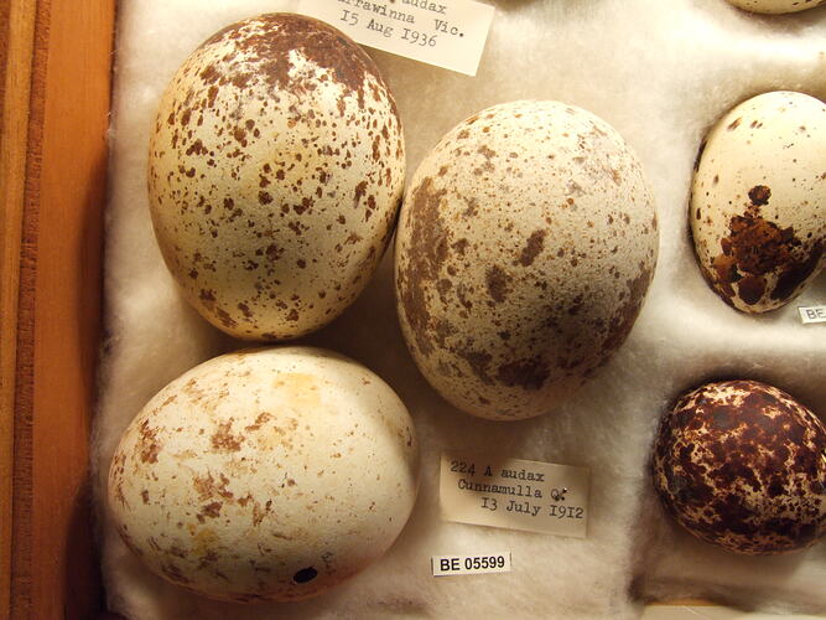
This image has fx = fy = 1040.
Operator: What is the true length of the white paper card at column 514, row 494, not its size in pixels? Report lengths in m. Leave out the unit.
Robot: 0.039
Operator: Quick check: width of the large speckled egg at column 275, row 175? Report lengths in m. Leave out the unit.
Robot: 0.056
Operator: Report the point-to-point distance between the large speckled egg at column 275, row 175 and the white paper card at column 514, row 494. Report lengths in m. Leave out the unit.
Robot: 0.106
